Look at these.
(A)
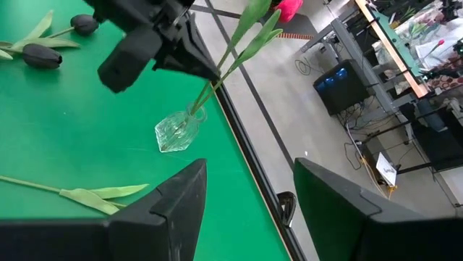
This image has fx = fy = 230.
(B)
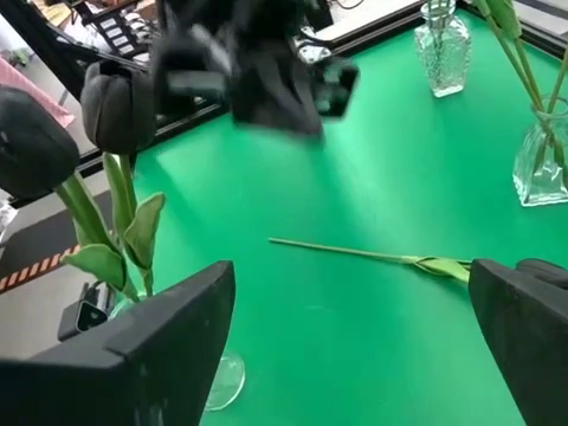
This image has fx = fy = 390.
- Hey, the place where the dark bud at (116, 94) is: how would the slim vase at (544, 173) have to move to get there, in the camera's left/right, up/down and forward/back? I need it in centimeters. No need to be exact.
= 36 to the left, then 3 up, then 18 back
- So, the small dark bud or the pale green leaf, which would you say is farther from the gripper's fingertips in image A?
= small dark bud
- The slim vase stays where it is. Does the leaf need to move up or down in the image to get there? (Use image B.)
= up
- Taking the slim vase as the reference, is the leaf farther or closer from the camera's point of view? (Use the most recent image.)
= closer
